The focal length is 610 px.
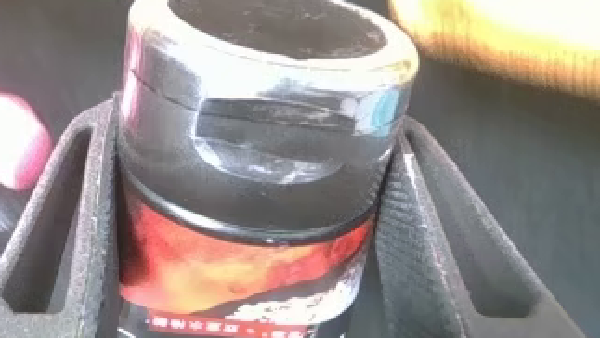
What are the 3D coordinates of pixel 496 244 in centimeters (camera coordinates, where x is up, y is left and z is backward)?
(-1.1, -2.9, -9.7)

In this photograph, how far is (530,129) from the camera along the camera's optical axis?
0.245 meters

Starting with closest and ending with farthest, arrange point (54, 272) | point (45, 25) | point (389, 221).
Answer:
point (54, 272), point (389, 221), point (45, 25)

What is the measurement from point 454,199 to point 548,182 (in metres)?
0.155

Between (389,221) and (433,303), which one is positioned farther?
(389,221)

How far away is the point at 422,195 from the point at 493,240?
0.013 metres

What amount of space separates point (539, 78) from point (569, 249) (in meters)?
0.066

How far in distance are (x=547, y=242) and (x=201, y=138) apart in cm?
19.6

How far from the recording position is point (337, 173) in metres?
0.096

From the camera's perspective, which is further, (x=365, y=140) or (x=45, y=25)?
(x=45, y=25)

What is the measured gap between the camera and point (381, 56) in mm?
97

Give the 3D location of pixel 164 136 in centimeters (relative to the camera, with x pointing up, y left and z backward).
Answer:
(0.5, 2.1, -9.1)

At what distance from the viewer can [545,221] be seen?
0.248m

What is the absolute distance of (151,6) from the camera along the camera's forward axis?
0.322ft

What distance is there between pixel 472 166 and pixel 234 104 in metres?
0.175

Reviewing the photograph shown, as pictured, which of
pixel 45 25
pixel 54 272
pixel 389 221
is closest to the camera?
pixel 54 272

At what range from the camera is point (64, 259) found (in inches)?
3.50

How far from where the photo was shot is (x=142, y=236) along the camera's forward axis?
0.099m

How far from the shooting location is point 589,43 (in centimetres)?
17.8

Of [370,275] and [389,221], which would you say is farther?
[370,275]

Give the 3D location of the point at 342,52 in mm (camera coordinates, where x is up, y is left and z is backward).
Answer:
(18, -6, -95)

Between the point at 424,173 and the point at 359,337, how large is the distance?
0.150m

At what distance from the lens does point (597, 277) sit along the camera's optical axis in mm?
251
